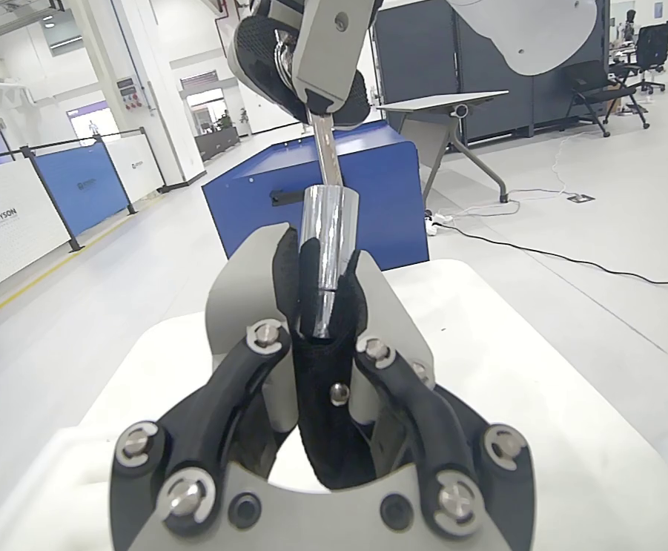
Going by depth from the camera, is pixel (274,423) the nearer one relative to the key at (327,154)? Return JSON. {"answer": true}
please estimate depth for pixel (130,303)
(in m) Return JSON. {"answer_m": 2.263}
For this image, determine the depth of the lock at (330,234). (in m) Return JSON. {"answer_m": 0.115}
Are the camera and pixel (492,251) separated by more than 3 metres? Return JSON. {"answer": false}
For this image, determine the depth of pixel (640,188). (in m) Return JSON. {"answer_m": 2.195}
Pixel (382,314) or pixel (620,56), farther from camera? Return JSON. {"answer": "pixel (620,56)"}
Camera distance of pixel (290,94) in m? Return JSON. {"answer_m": 0.133}
